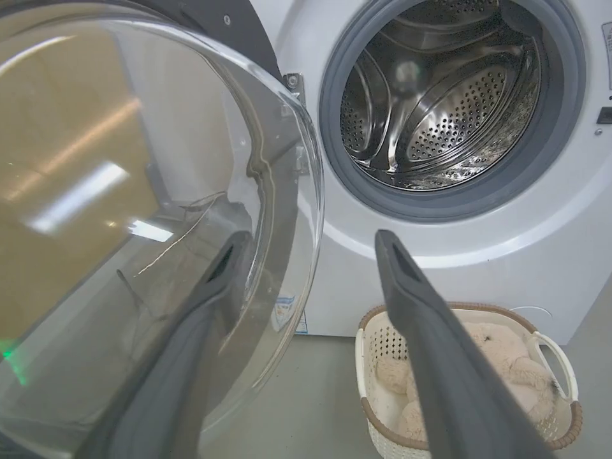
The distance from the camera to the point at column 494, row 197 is 46 cm.
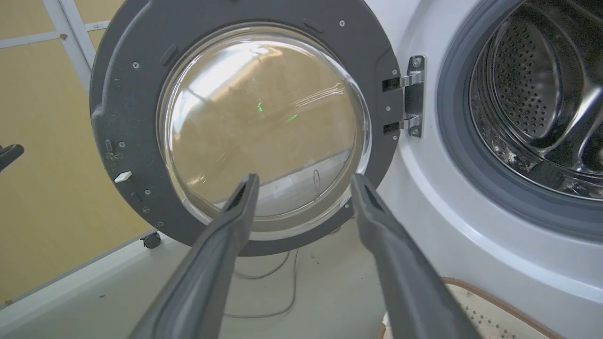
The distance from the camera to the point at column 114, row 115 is 29 cm.
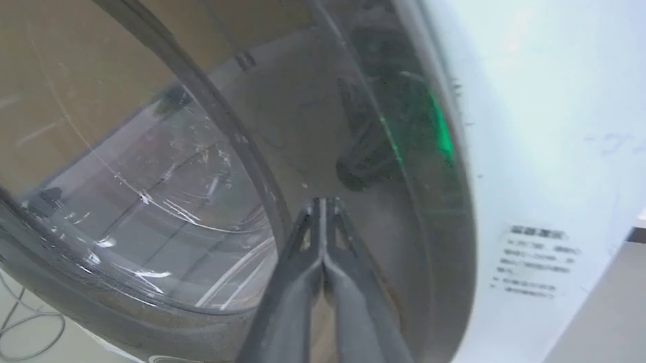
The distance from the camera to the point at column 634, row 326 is 57 cm.
